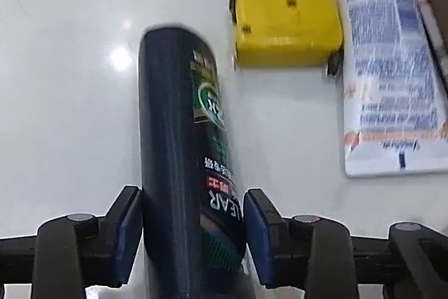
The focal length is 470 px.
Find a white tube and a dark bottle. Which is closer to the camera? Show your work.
White tube: pixel (398, 129), depth ~ 19.5 cm
Dark bottle: pixel (194, 224), depth ~ 13.1 cm
Depths: 13.1 < 19.5
Answer: dark bottle
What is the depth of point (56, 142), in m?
0.204
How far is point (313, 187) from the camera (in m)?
0.192
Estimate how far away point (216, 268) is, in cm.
12.3
